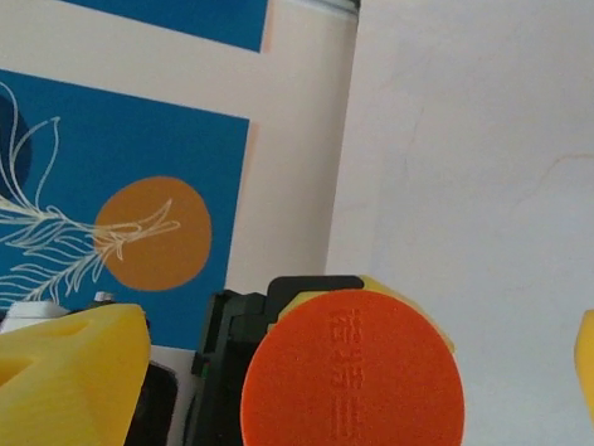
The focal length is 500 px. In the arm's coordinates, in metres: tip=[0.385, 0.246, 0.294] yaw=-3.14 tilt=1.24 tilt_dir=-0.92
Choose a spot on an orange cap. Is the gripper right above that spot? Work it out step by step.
Orange cap: at (353, 377)
Spot straight below the gripper: right of the picture
Offset right in the picture ≈ -0.019 m
Offset up in the picture ≈ -0.009 m
Picture right, in the arm's axes = (cos(yaw), sin(yaw)) = (cos(-3.14), sin(-3.14)) = (-1.000, -0.002)
Picture up, in the arm's axes = (-sin(yaw), cos(yaw)) = (0.002, -1.000)
Move = offset right × picture right + offset up × picture up = -0.019 × (-1.000, -0.002) + (-0.009) × (0.002, -1.000) = (0.019, 0.009) m
Goal = tip + move = (0.385, 0.246) + (0.019, 0.009) = (0.404, 0.255) m
Distance to move = √(0.019² + 0.009²) = 0.021 m
Lined up (within 0.02 m)? 0.021 ≥ 0.02, so no
